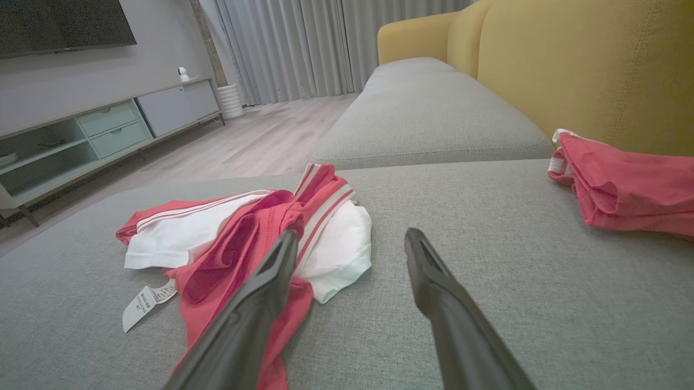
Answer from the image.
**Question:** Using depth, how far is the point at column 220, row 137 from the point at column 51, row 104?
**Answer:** 1148 mm

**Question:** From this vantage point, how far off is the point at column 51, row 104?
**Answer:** 1710 mm

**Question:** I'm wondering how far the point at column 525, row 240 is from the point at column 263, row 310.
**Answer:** 243 mm

